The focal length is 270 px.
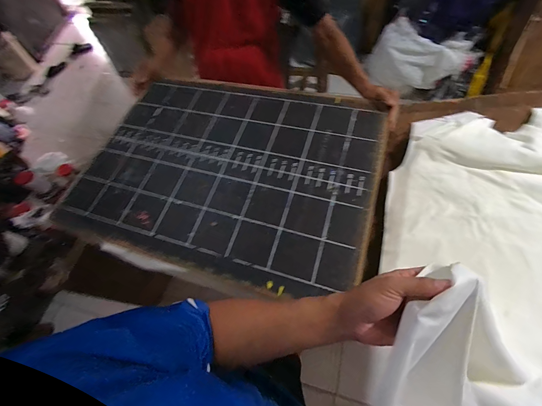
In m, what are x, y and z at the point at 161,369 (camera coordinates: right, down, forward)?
(-0.124, 0.189, 0.301)

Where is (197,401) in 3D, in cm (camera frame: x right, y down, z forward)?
(-8.9, 23.9, 32.1)

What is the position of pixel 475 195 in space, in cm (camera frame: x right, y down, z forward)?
(54.0, -2.1, 70.4)

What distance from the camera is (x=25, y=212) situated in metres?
1.607

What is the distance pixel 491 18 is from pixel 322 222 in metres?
1.982

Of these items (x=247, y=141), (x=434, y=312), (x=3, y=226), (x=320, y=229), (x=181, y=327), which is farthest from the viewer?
(x=3, y=226)

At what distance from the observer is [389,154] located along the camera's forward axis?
88.1cm

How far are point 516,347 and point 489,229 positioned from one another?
26.1cm

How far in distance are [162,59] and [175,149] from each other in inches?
15.66

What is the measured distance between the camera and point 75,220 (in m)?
0.722

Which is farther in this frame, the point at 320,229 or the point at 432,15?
the point at 432,15

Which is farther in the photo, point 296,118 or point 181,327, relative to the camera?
point 296,118

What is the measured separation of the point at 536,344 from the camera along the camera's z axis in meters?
0.514

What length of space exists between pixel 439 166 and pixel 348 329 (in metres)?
0.655

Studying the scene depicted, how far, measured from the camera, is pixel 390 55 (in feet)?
5.994

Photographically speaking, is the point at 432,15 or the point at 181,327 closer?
the point at 181,327

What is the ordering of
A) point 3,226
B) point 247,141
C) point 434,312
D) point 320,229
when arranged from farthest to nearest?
point 3,226 → point 247,141 → point 320,229 → point 434,312

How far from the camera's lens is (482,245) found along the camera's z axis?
2.095ft

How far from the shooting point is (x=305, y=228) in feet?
2.033

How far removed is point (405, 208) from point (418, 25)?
5.056 ft

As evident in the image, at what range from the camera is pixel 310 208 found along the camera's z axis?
2.092 feet

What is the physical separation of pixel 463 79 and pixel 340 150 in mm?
1628

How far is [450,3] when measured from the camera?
1.539m
